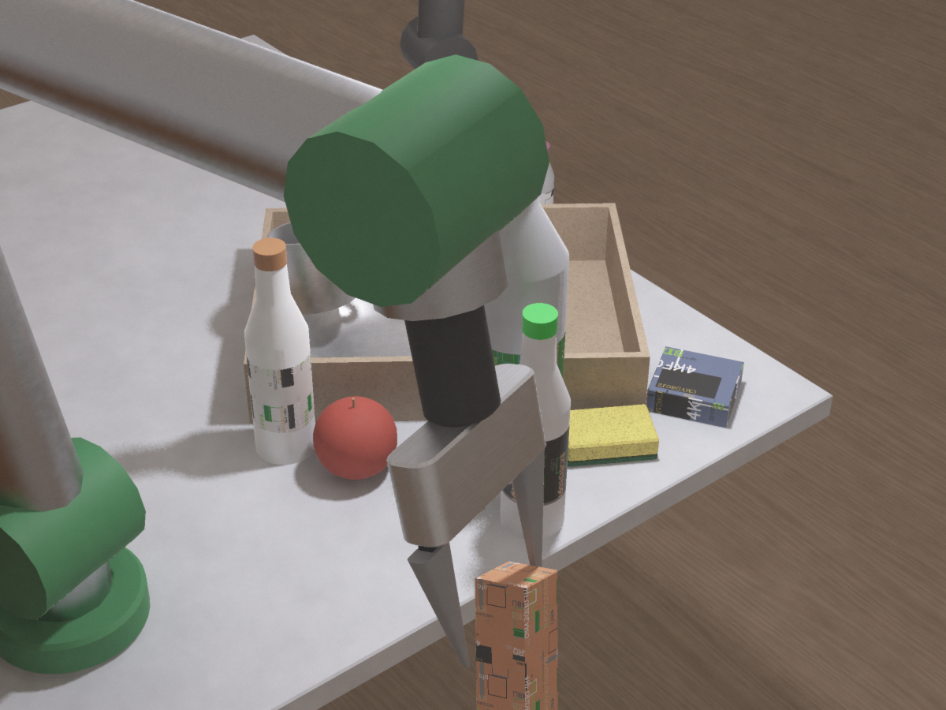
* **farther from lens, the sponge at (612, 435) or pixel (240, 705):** The sponge at (612, 435).
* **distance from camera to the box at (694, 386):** 1.53 metres.
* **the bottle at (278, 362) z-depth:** 1.39 metres.
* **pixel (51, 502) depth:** 1.19 metres.
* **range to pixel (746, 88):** 3.68 metres.
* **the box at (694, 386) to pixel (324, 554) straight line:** 0.42 metres.
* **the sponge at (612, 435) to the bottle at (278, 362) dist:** 0.33 metres.
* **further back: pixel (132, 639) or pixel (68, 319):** Pixel (68, 319).
